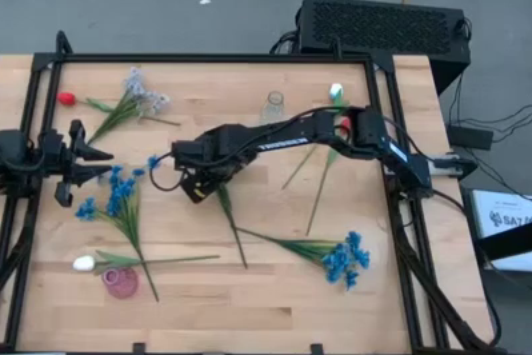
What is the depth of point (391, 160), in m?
0.810
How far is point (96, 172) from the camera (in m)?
0.865
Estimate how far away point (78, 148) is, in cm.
88.1
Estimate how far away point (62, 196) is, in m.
0.808
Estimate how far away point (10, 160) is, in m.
0.799
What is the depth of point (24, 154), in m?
0.821
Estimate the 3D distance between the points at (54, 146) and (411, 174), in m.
0.718
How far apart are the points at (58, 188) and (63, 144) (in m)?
0.096
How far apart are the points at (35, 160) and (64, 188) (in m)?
0.095
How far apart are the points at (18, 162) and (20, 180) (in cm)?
11.9
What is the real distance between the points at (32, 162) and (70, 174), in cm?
8.2
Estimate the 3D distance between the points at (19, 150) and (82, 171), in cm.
12.5
